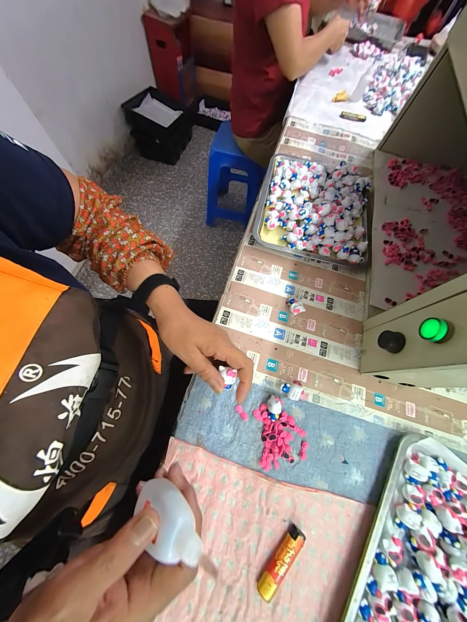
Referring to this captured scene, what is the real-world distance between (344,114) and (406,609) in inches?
44.70

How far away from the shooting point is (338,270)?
440mm

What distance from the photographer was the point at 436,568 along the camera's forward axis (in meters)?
0.248

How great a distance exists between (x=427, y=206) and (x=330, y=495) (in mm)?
691

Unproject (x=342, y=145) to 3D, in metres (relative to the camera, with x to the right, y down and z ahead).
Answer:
(0.338, -0.515, 0.625)

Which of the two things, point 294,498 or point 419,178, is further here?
point 419,178

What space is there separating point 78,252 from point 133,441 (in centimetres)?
31.5

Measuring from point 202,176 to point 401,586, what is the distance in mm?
2082

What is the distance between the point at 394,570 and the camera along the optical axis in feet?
0.851

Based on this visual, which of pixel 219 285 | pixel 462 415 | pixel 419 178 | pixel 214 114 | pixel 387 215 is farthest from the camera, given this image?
pixel 214 114

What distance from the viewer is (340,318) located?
39.9cm

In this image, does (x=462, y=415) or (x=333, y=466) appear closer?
(x=333, y=466)

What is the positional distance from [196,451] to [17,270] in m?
0.308

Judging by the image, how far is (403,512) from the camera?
0.913ft

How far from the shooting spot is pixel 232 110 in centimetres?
104.5

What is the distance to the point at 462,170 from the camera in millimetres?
569

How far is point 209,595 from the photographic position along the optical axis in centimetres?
24.7

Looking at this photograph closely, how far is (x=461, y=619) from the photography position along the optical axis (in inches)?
9.15

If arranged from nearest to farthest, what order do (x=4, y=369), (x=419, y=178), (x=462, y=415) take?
(x=4, y=369), (x=462, y=415), (x=419, y=178)

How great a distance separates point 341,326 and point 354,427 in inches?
6.85

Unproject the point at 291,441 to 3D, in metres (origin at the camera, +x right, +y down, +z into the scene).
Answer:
(0.089, 0.201, 0.311)

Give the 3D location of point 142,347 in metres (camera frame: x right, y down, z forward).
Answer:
(-0.171, 0.069, 0.379)

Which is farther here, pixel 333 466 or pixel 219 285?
pixel 219 285
